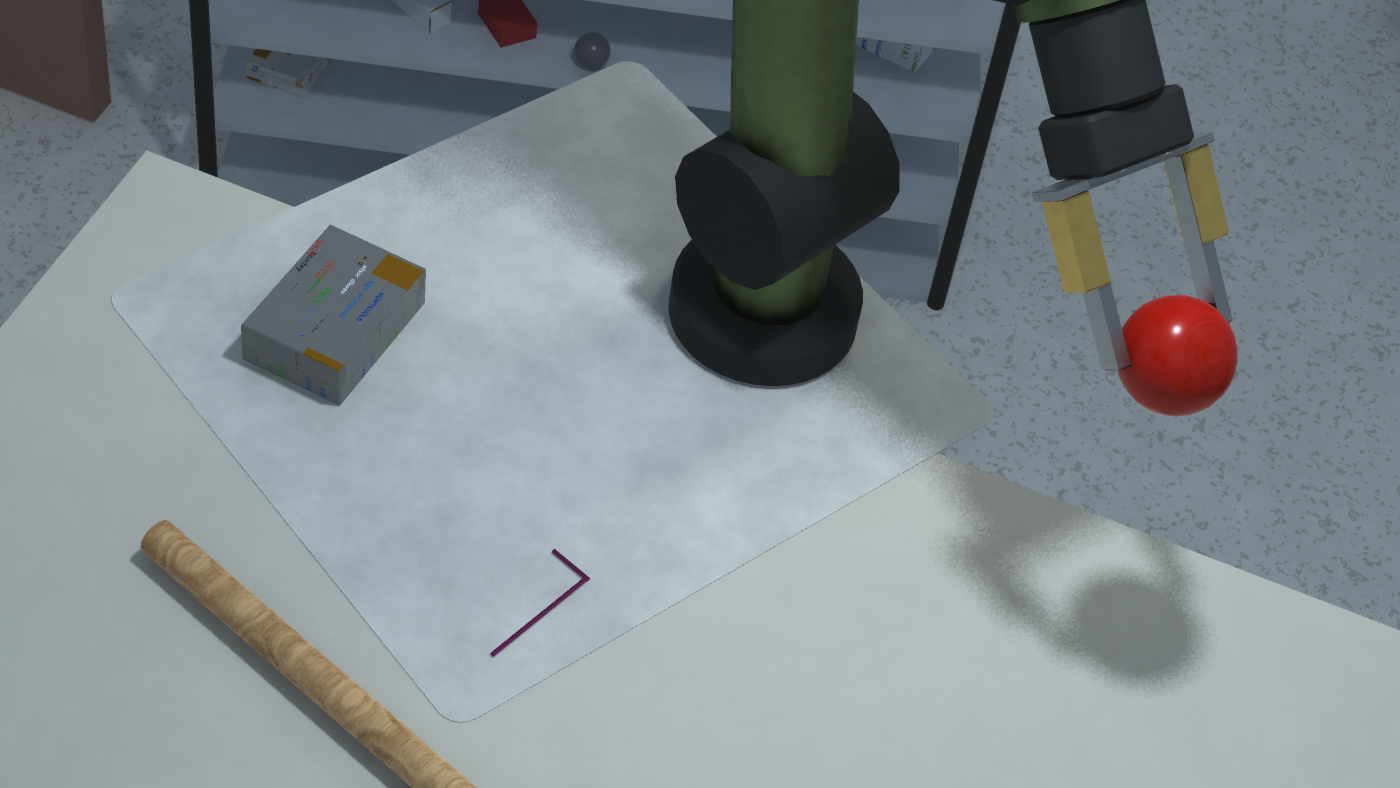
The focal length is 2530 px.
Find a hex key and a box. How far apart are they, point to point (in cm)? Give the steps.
Hex key: pixel (550, 606), depth: about 159.5 cm
Box: pixel (333, 314), depth: about 168.6 cm
Gap across the image: about 23.9 cm
Depth gap = 168.6 - 159.5 = 9.1 cm
Total distance = sqrt(gap across the image^2 + depth gap^2) = sqrt(23.9^2 + 9.1^2) = 25.6 cm
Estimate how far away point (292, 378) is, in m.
1.687
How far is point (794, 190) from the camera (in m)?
1.615
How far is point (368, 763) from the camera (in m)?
1.512
